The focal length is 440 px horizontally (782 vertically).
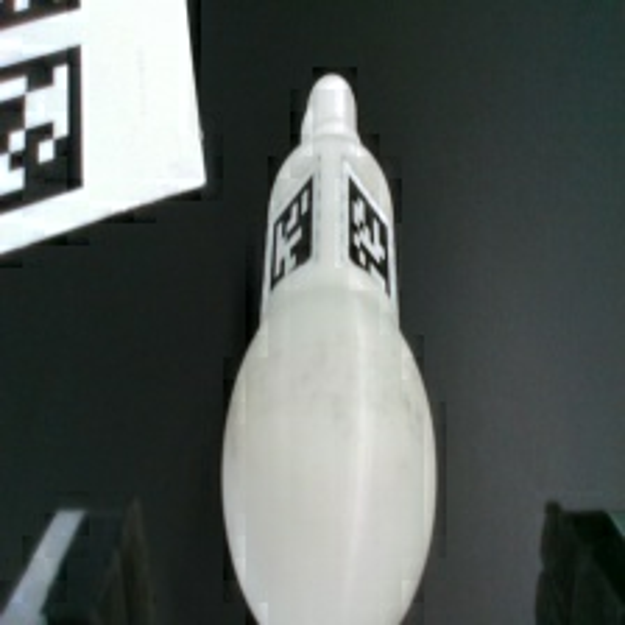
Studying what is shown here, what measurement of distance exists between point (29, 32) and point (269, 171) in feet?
0.402

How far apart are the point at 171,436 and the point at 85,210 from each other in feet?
0.230

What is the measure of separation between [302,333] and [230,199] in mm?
90

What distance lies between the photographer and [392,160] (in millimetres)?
197

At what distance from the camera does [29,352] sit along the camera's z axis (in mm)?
166

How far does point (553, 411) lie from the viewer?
16.8 cm

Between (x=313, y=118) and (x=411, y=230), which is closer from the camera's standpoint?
(x=313, y=118)

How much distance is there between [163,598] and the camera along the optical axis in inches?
5.70

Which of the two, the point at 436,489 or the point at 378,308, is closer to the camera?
the point at 378,308

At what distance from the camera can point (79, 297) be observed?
174 millimetres

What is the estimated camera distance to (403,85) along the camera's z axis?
21.0 cm

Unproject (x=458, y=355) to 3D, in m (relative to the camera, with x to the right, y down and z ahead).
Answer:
(0.056, 0.011, 0.173)

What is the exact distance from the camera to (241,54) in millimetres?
211

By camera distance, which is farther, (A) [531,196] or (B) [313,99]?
(A) [531,196]

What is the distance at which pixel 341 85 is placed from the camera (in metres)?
0.168

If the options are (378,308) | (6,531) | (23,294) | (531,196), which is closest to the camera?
(378,308)

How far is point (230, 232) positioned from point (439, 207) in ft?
0.295

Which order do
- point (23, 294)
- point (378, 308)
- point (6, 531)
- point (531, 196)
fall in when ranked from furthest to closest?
point (531, 196) > point (23, 294) > point (6, 531) > point (378, 308)

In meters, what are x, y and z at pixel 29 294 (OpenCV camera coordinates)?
(-0.113, -0.003, 0.173)

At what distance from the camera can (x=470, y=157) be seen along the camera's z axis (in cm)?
19.9

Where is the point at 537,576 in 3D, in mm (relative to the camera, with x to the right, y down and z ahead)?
(75, 52, 151)

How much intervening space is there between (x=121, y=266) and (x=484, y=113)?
0.165 m

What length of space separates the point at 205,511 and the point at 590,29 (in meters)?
0.226
